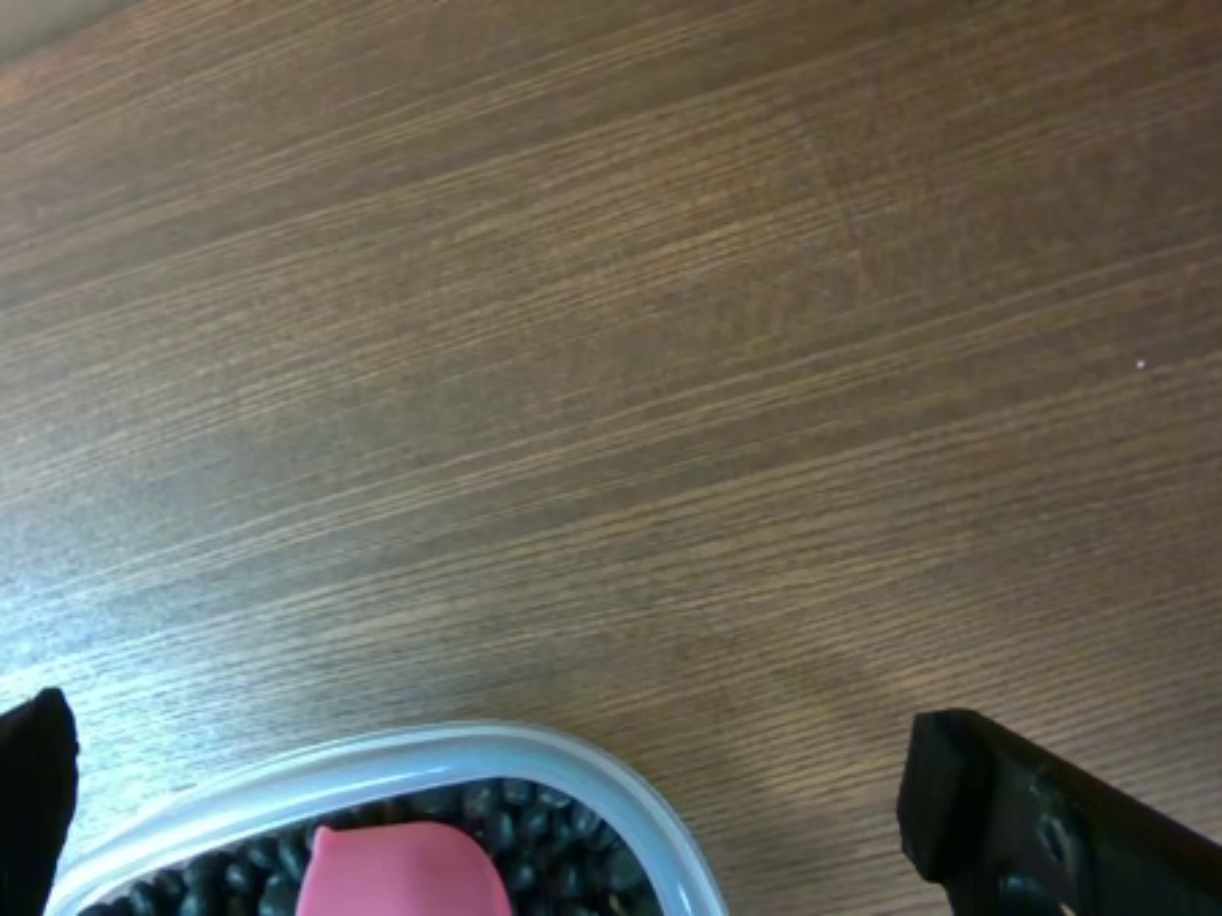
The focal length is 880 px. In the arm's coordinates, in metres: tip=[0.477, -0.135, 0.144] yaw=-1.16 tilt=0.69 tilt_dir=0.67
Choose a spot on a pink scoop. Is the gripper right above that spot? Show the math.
Pink scoop: pixel (399, 871)
Where the gripper would land: (622, 682)
Offset right in the image ≈ -0.042 m
Offset up in the image ≈ -0.037 m
Image right, in the arm's axes = (cos(yaw), sin(yaw)) = (cos(-1.16), sin(-1.16)) = (0.399, -0.917)
Image up, in the arm's axes = (-sin(yaw), cos(yaw)) = (0.917, 0.399)
Move = offset right × image right + offset up × image up = -0.042 × (0.399, -0.917) + (-0.037) × (0.917, 0.399) = (-0.051, 0.024) m
Target = tip + move = (0.477, -0.135) + (-0.051, 0.024) = (0.426, -0.111) m
Length of the move = √((-0.051)² + 0.024²) = 0.056 m
Lined up (within 0.02 m)? 0.056 ≥ 0.02, so no
